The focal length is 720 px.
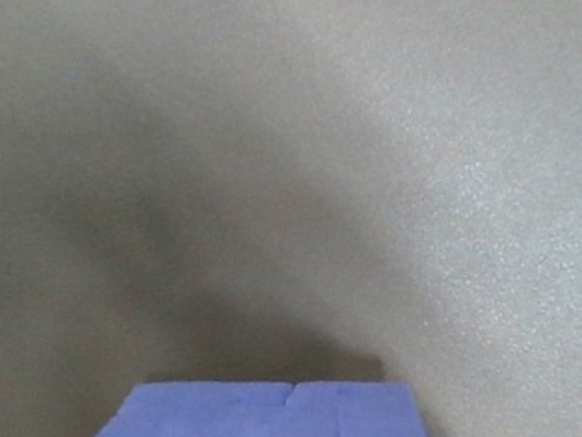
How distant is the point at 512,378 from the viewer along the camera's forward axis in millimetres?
172

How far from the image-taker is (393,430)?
0.420ft

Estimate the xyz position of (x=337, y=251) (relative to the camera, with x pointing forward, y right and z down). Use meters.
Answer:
(0.175, 0.011, 0.008)

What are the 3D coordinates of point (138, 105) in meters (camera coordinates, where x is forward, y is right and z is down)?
(0.178, -0.037, -0.027)

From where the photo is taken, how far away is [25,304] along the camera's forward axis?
18.2 centimetres

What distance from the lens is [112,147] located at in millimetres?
179

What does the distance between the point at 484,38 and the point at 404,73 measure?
0.067ft

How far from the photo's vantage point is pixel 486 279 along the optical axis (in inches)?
6.77

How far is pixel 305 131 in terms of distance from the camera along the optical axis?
0.574 ft

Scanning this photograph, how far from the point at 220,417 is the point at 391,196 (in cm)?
6.9

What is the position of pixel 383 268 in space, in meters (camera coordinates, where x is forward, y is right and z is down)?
(0.174, 0.023, 0.012)

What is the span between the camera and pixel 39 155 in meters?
0.181

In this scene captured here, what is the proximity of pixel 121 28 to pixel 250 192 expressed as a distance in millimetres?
50

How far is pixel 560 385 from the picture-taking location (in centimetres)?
17.1

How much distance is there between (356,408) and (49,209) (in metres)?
0.092

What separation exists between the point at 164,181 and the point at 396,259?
0.196ft

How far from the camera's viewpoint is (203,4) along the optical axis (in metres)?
0.176
